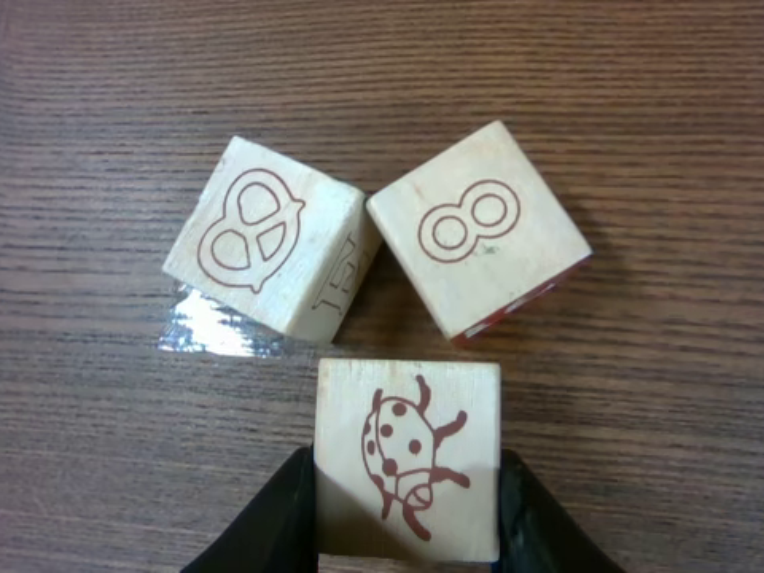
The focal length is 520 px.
If you crop this photo a little at a time from the top edge, which of the pretzel cube located at (x=268, y=236) or the ladybird cube located at (x=411, y=438) gets cut off first?

the pretzel cube

With only leftward moves allowed in the camera's view, which of the pretzel cube located at (x=268, y=236) or the ladybird cube located at (x=411, y=438) should be moved to close the gap between them?

the ladybird cube

After a quarter turn clockwise of the image, which of the ladybird cube located at (x=411, y=438) or the figure-eight cube located at (x=478, y=226) lies closer to the left edge?

the ladybird cube

If the arm is centered on the pretzel cube located at (x=268, y=236) and needs to be centered on the figure-eight cube located at (x=478, y=226), does it move right or left in the camera view?

right

